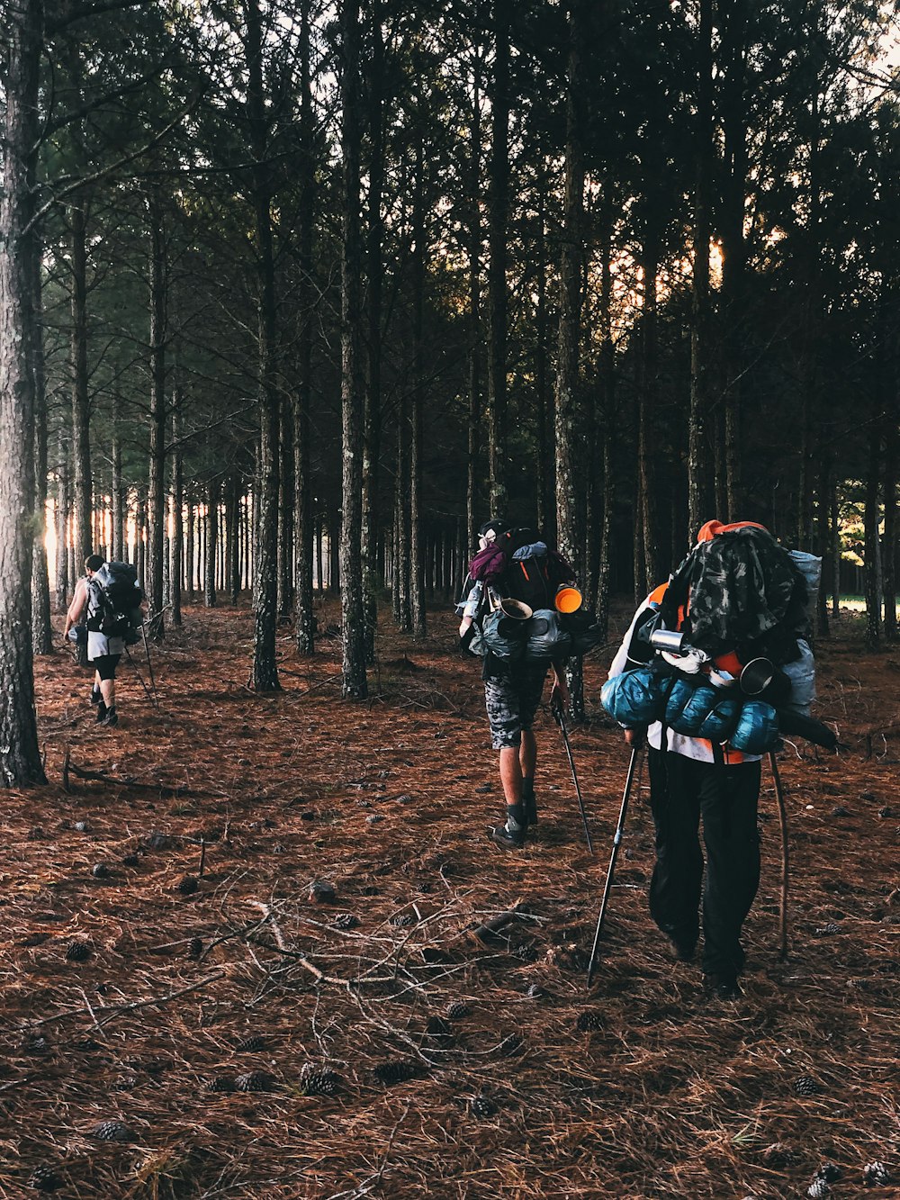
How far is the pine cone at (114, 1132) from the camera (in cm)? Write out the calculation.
Opposite edges: (90, 1132), (132, 1132)
Real size ≈ 14.7 cm
Size in the image = 132 − 90 = 42 px
Focal length ≈ 820 px
Depth = focal length × real size ÷ size in the image = 820 × 14.7 ÷ 42 = 287.0 cm
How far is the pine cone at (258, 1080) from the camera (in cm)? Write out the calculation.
Opposite edges: (234, 1082), (277, 1080)
Real size ≈ 16.7 cm
Size in the image = √((277 − 234)² + (1082 − 1080)²) = 43 px
Depth = focal length × real size ÷ size in the image = 820 × 16.7 ÷ 43 = 318.5 cm
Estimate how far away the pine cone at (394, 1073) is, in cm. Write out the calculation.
Opposite edges: (373, 1077), (416, 1068)
Real size ≈ 17.5 cm
Size in the image = √((416 − 373)² + (1077 − 1068)²) = 44 px
Depth = focal length × real size ÷ size in the image = 820 × 17.5 ÷ 44 = 326.1 cm
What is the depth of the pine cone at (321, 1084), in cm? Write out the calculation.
Opposite edges: (300, 1082), (342, 1082)
Real size ≈ 16.3 cm
Size in the image = 342 − 300 = 42 px
Depth = focal length × real size ÷ size in the image = 820 × 16.3 ÷ 42 = 318.2 cm
